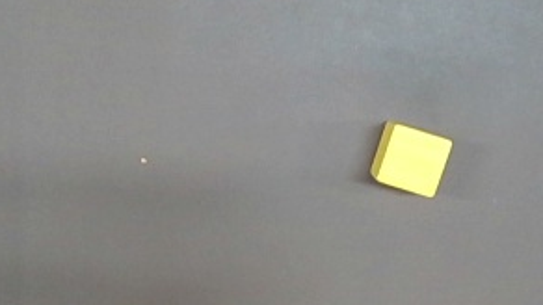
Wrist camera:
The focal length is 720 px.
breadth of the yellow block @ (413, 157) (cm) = 5.4
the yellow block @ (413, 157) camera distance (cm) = 58.2
